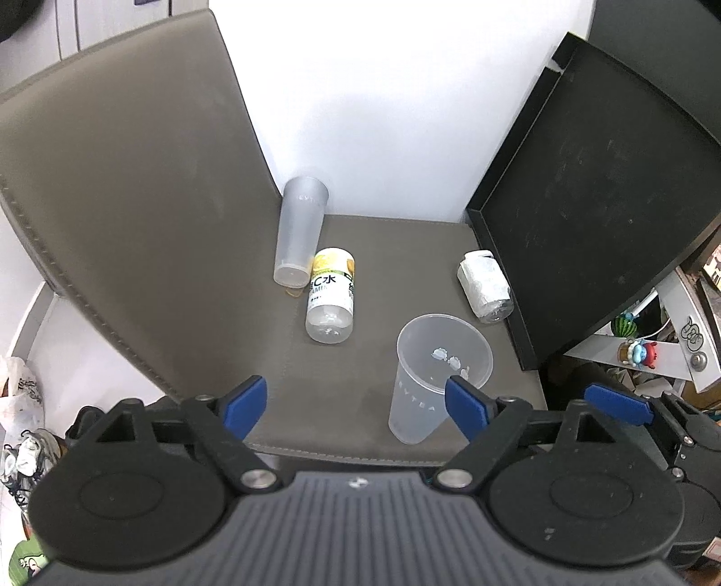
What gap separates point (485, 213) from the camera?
2.056 ft

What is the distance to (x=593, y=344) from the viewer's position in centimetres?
39.7

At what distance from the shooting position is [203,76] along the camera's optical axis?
297mm

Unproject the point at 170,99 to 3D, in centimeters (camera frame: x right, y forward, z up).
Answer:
(-18.4, 24.8, 19.9)

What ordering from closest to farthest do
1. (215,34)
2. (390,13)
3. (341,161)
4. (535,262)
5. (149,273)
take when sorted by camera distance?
(149,273) < (215,34) < (390,13) < (535,262) < (341,161)

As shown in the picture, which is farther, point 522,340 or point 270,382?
point 522,340

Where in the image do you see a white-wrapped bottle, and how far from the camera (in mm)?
[485, 286], 475 mm

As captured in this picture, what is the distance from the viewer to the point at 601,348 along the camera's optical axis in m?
0.376

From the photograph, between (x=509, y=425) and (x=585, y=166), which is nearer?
(x=509, y=425)

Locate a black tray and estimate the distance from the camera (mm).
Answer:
[586,203], 379 mm

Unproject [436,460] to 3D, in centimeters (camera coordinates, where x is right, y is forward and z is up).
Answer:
(9.8, 37.3, -19.6)

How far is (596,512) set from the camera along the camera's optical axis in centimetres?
4.1

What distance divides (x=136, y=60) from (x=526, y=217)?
58.6 centimetres

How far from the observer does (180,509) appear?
4.6 centimetres

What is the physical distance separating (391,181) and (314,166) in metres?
0.146

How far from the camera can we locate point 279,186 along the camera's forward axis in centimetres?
57.7

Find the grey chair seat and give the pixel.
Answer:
[392,253]

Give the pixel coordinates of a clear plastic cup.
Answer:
(433,374)

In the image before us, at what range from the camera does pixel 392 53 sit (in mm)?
399

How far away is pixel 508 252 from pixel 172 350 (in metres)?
0.544

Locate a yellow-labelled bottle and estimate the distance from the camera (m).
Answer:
(331, 295), 0.439 m

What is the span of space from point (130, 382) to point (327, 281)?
2.293 ft
